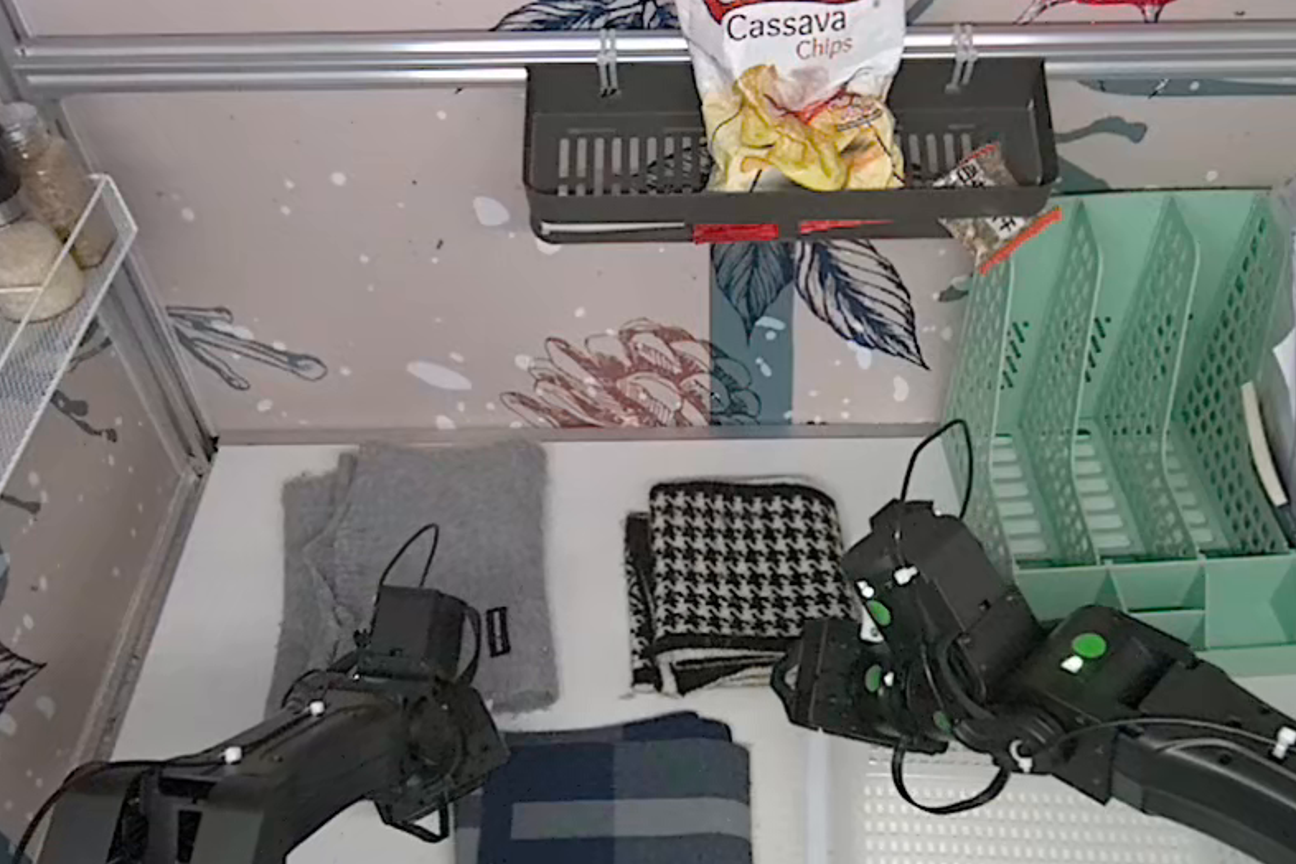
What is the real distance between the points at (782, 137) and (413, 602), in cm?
43.0
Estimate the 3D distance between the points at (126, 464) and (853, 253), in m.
0.734
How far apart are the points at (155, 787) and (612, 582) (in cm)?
61.2
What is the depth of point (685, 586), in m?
1.053
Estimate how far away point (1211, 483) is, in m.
1.158
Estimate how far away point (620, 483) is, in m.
1.193
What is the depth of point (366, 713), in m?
0.674
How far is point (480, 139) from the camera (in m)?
1.033
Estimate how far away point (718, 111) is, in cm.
90.3
